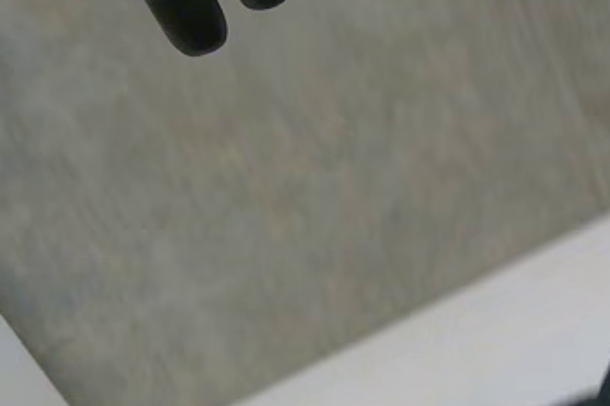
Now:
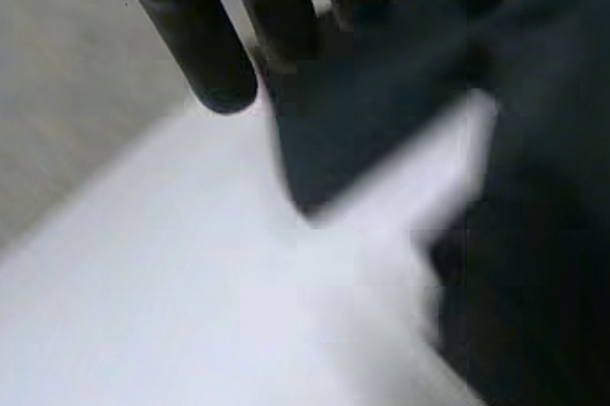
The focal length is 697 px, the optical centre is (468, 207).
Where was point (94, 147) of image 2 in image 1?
[363, 297]
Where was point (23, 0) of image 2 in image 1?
[349, 160]
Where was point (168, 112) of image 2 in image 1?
[435, 279]
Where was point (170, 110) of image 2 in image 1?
[437, 278]
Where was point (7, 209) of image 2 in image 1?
[274, 335]
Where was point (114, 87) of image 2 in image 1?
[396, 248]
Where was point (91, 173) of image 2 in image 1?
[352, 320]
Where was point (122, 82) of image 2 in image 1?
[405, 244]
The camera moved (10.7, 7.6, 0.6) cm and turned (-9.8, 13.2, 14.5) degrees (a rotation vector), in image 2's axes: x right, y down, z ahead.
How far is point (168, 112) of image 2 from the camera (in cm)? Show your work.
Same point in image 1: (435, 279)
Lens distortion: small
Corrected for the turn = (435, 279) rotated by (9.8, -13.2, -14.5) degrees = (276, 188)
Parallax in x = 276 − 168 = 108 px
Pixels from centre = 276 − 468 = -192 px
Depth = (focal length × move right − pixels from centre × move ahead) / parallax = (697 × 10.7 − (-192) × 0.6) / 108 = (7457.9 − (-115.2)) / 108 = 7573.1 / 108 = 70.1 cm
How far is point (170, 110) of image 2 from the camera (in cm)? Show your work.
Same point in image 1: (437, 278)
Lens distortion: small
Corrected for the turn = (437, 278) rotated by (9.8, -13.2, -14.5) degrees = (278, 186)
Parallax in x = 278 − 170 = 108 px
Pixels from centre = 278 − 468 = -190 px
Depth = (focal length × move right − pixels from centre × move ahead) / parallax = (697 × 10.7 − (-190) × 0.6) / 108 = (7457.9 − (-114)) / 108 = 7571.9 / 108 = 70.1 cm
